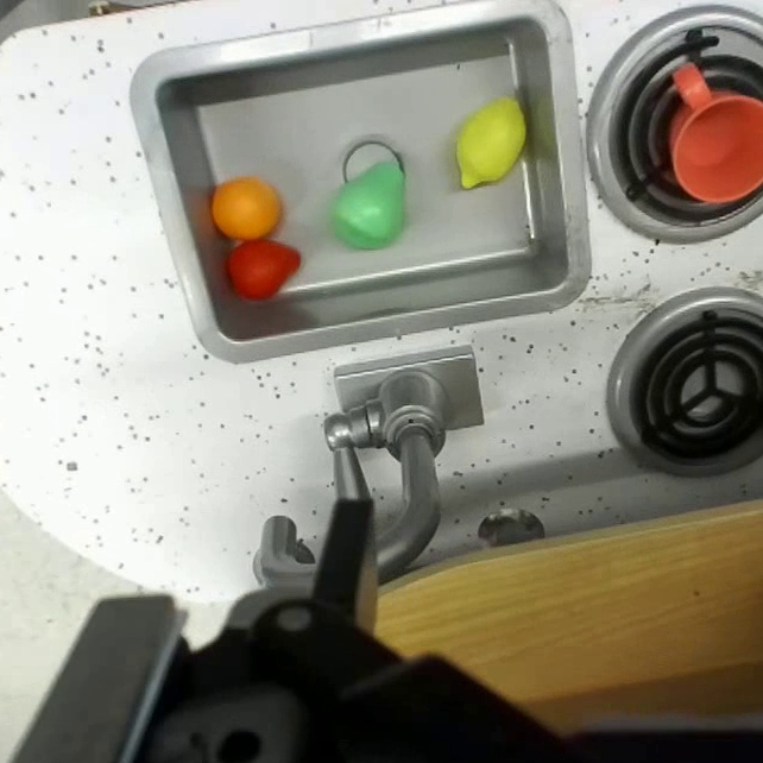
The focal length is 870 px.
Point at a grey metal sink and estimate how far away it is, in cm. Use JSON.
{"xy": [434, 101], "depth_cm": 55.2}
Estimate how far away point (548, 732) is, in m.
0.09
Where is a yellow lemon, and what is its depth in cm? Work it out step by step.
Pixel: (491, 143)
Edges: (490, 102), (490, 183)
Span in the image = 183 - 102 = 81 px
True span ≈ 4.8 cm
Depth = focal length · true span / span in the image = 870 · 4.8 / 81 = 51.6 cm
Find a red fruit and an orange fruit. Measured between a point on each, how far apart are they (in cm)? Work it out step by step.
Red fruit: at (262, 269), depth ≈ 54.8 cm
Orange fruit: at (245, 208), depth ≈ 53.9 cm
Offset across the image ≈ 3.7 cm
Depth offset = 54.8 - 53.9 = 0.9 cm
Total distance = √(offset across the image² + depth offset²) = √(3.7² + 0.9²) = 3.8 cm
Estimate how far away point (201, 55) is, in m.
0.48
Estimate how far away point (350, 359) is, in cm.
54.9
